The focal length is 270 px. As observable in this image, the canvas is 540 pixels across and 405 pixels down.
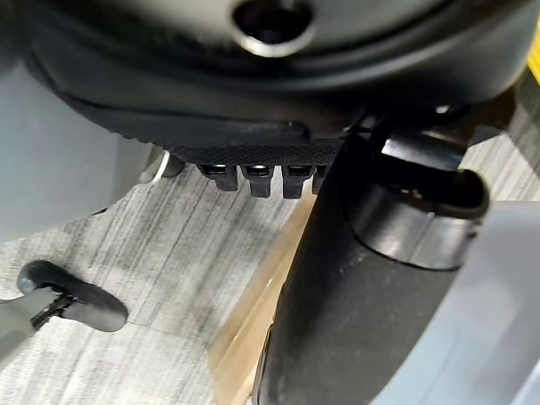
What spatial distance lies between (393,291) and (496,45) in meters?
0.057

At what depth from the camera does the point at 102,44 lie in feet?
0.158

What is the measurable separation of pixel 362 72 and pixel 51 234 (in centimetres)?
60.3

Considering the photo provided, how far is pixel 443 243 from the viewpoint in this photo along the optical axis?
0.203ft

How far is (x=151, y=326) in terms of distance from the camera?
57.4 cm

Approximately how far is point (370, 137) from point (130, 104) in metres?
0.056

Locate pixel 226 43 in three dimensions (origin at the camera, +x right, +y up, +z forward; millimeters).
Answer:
(-8, 28, 50)

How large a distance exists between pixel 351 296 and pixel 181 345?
637 mm

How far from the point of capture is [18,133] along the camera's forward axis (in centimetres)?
9.2

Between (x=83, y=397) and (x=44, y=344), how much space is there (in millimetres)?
148

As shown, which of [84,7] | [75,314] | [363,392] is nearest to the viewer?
[84,7]

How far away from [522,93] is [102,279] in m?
1.092

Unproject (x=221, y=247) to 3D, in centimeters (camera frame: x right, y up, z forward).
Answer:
(-10.1, -9.7, 57.3)

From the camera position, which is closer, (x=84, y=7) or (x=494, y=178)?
(x=84, y=7)

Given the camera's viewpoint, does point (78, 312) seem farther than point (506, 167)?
No

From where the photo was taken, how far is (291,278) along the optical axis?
0.091 metres

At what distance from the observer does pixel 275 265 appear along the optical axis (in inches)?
22.74

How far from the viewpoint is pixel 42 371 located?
54.4 centimetres

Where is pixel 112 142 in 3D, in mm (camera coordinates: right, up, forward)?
(-80, 30, 144)

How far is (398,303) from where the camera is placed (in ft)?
0.235

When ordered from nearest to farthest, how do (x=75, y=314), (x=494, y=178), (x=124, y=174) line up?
(x=124, y=174) → (x=75, y=314) → (x=494, y=178)

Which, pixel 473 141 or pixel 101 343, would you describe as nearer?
pixel 473 141

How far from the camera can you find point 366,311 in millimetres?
75
